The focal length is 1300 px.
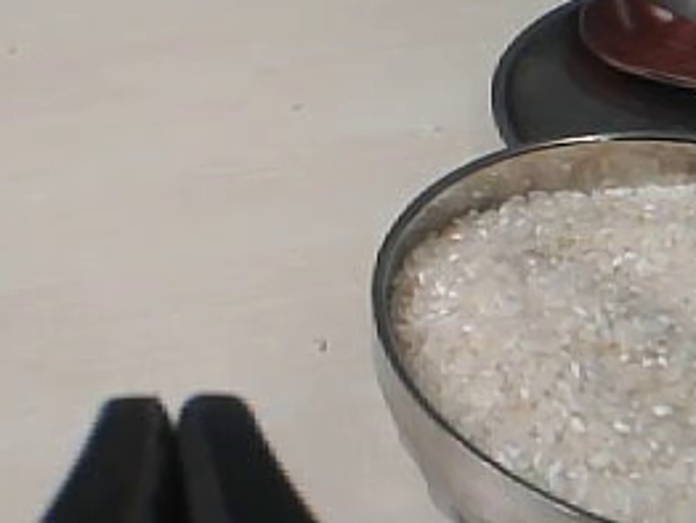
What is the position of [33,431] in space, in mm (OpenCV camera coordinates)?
(-86, 47, 357)

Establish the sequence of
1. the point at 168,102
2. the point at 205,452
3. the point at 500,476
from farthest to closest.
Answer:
the point at 168,102, the point at 500,476, the point at 205,452

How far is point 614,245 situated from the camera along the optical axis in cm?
34.1

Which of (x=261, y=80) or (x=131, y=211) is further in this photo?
(x=261, y=80)

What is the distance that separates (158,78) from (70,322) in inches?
5.74

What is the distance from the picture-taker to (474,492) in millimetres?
273

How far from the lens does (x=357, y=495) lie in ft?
1.130

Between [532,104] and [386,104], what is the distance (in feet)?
0.177

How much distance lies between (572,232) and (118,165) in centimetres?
18.0

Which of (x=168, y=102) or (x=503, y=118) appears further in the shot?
(x=168, y=102)

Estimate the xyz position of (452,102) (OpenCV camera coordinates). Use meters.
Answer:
(0.039, -0.059, 0.494)

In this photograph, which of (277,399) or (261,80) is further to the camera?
(261,80)

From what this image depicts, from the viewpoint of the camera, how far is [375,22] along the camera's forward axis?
21.43 inches

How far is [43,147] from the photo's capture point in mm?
467

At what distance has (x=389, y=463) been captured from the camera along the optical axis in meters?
0.354

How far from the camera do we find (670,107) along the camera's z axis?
489 mm

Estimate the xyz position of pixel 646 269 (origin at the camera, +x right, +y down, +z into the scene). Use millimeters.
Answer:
(71, 1, 333)

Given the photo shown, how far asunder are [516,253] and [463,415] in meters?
0.058

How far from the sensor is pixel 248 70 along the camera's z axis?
512mm

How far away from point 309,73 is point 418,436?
0.839 feet

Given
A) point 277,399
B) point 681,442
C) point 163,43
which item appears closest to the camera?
point 681,442

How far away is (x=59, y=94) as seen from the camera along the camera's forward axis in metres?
0.497

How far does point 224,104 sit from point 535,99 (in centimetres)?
11.3
